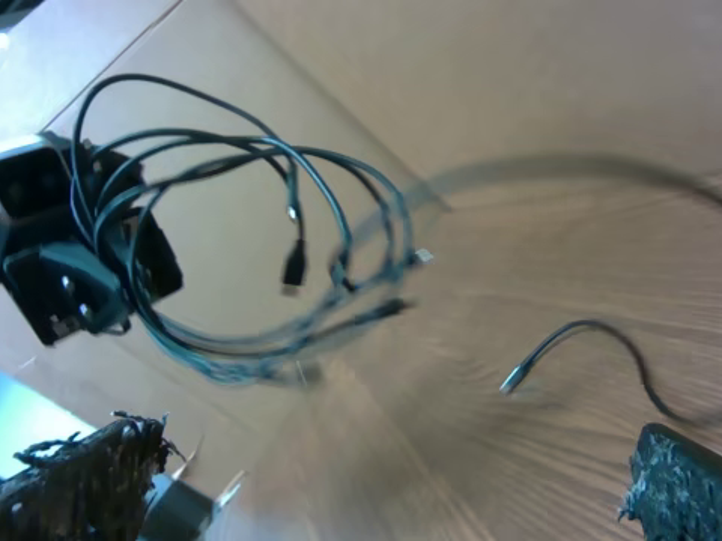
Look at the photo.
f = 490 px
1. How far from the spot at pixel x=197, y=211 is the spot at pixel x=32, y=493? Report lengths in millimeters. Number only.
939
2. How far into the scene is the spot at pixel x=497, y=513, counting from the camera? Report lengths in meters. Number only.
0.383
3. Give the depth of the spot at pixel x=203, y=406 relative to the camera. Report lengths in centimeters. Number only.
96.8
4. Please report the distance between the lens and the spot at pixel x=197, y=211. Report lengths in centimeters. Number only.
95.7
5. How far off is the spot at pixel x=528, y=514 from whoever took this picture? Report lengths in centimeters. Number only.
35.6
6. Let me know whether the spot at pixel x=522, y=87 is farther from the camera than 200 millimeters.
yep
